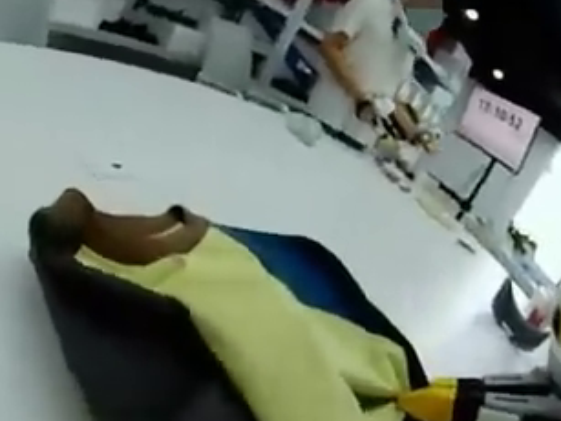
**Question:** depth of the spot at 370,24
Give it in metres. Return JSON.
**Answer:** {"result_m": 1.435}

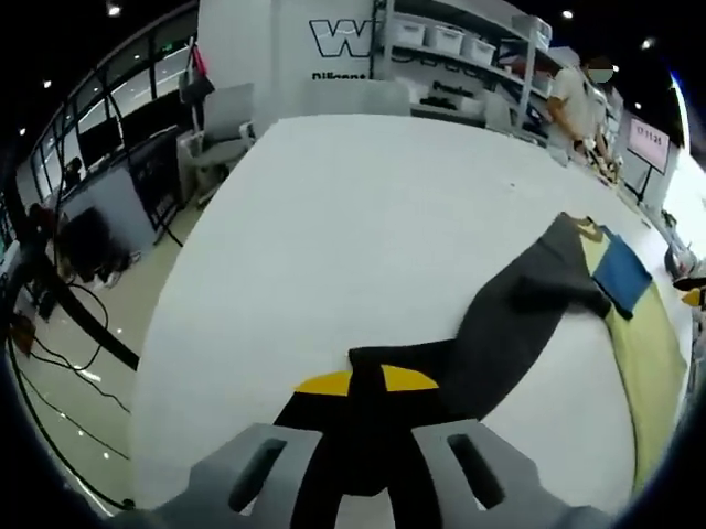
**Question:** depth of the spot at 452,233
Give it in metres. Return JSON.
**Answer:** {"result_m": 0.223}

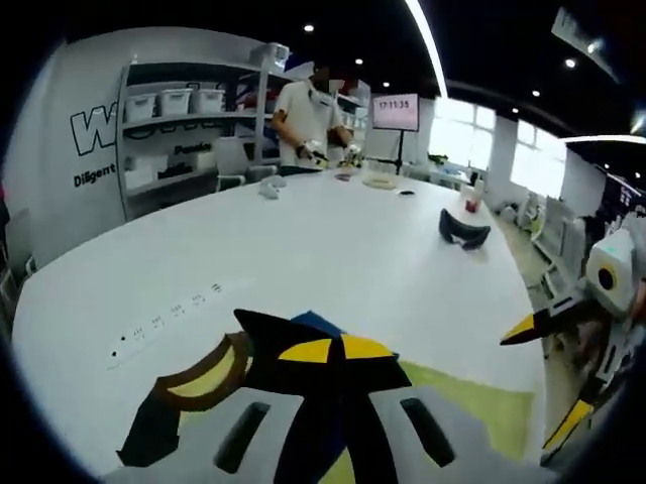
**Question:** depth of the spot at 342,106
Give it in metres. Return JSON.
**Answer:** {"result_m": 3.759}

